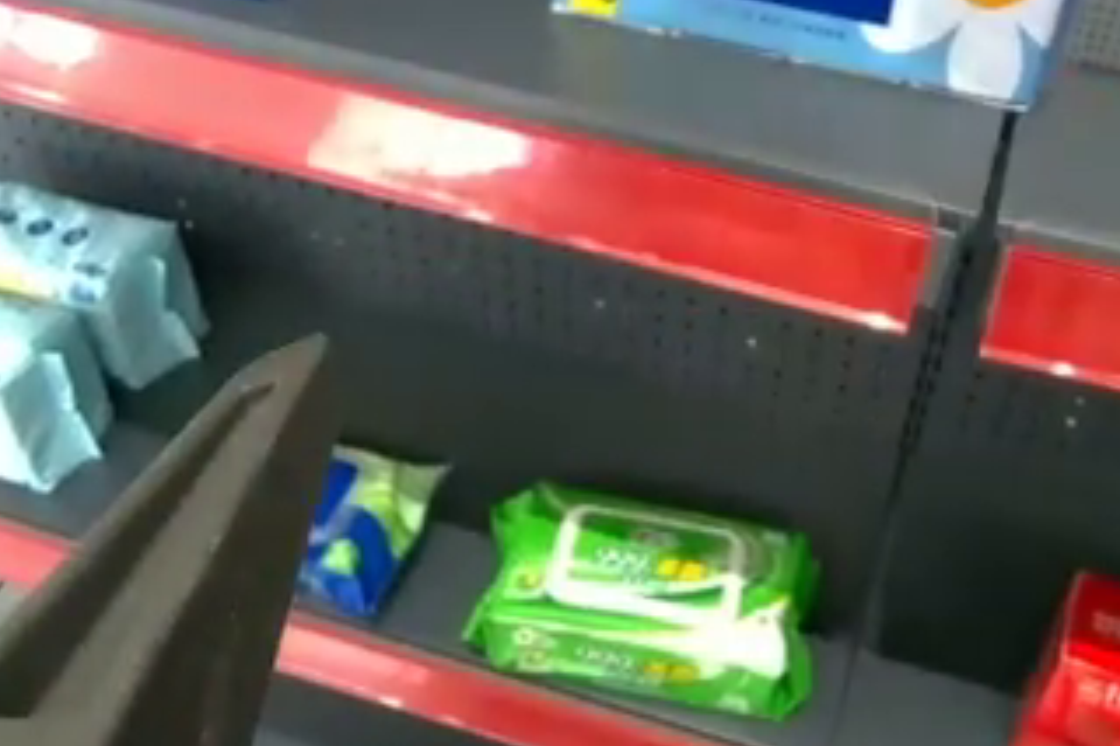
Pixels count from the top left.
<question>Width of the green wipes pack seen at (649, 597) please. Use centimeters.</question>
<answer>The green wipes pack seen at (649, 597): about 10.8 centimeters.</answer>
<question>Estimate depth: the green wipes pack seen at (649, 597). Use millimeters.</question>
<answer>Somewhere near 656 millimeters.</answer>
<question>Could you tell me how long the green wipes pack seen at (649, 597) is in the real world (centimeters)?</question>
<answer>About 17.2 centimeters.</answer>
